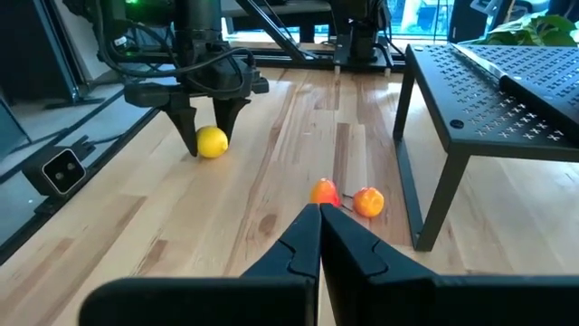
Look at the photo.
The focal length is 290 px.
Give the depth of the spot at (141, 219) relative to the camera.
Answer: About 32.9 cm.
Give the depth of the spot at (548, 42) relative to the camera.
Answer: About 42.7 cm.
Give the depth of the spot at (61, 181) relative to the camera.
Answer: About 34.4 cm.
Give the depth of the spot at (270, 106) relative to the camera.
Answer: About 52.9 cm.
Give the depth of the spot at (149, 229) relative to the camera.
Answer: About 31.7 cm.
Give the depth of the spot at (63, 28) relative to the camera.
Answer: About 228.1 cm.
